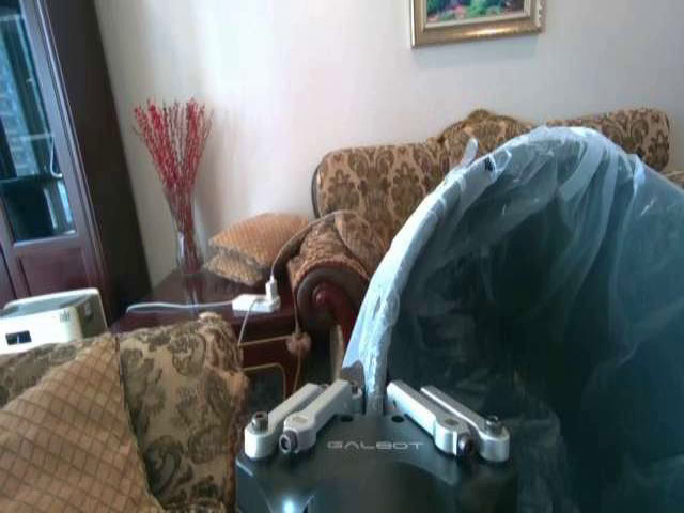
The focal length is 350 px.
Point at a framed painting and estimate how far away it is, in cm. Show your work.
Position in the image: (440, 21)
Edge pixels: (412, 23), (541, 23)
Span in pixels = 541 − 412 = 129 px
Physical span ≈ 79.0 cm
Depth = focal length × physical span ÷ span in pixels = 350 × 79.0 ÷ 129 = 214.3 cm
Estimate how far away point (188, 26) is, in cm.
196.8
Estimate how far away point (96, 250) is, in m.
1.762
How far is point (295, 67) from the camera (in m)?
2.046
